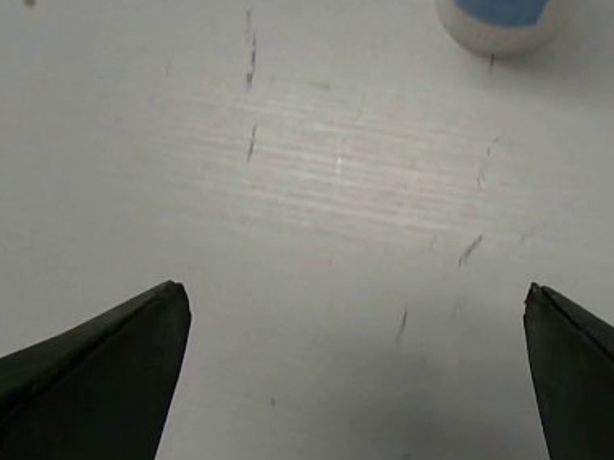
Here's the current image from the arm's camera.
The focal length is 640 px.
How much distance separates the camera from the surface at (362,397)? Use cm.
about 27cm
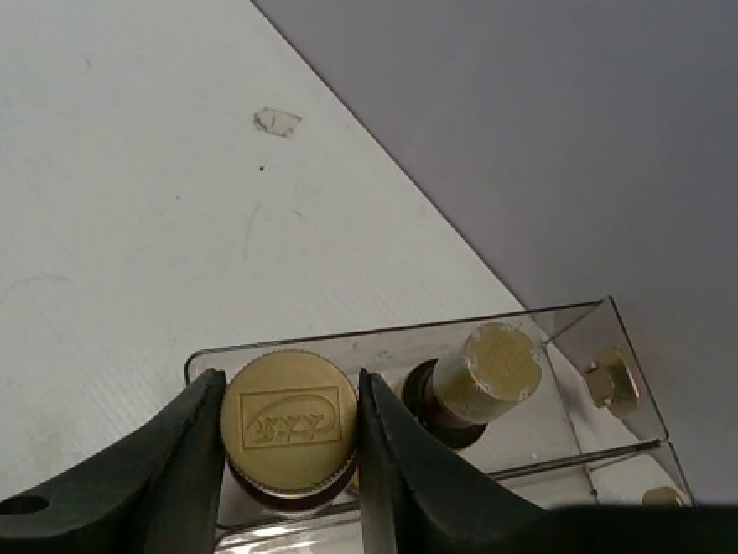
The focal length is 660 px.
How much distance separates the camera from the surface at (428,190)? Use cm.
about 44cm
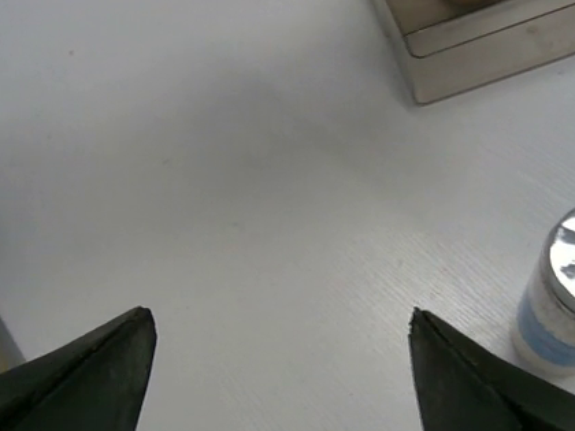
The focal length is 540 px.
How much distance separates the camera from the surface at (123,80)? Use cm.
about 56cm
